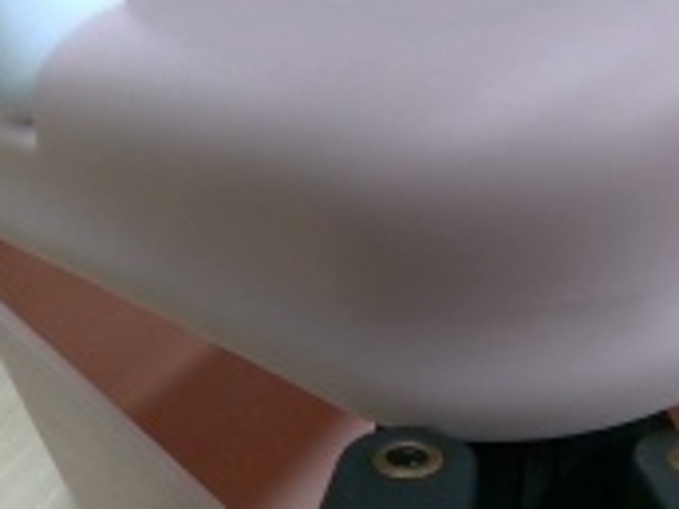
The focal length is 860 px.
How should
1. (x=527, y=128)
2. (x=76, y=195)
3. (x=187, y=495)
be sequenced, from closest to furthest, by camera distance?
(x=527, y=128), (x=76, y=195), (x=187, y=495)

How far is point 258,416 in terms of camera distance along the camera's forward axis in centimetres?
28.2

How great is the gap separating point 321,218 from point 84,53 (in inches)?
1.48

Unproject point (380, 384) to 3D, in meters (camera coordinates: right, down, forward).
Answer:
(0.004, 0.013, 0.084)

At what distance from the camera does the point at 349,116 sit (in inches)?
3.09

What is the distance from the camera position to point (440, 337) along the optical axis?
8.0cm

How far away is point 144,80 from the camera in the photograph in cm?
9.3

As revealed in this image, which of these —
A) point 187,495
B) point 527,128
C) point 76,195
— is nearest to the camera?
point 527,128

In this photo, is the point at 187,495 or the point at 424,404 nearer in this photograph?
the point at 424,404

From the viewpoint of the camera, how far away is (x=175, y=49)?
0.094 metres

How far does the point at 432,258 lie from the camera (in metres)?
0.076

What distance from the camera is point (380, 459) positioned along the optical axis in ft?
0.245

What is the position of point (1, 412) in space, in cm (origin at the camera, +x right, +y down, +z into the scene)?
(-10.5, 5.0, 27.9)

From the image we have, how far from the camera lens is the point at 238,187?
3.38 inches

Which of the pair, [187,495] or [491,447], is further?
[187,495]

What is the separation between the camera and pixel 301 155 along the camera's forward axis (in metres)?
0.080

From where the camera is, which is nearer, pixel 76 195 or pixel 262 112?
pixel 262 112

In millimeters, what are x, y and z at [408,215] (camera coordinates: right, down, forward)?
(6, -3, 75)

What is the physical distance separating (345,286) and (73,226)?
0.046 meters

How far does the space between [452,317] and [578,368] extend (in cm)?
1.3

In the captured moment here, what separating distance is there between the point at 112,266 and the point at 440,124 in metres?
0.053

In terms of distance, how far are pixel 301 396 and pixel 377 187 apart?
220mm

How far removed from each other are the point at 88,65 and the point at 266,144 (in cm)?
2.8
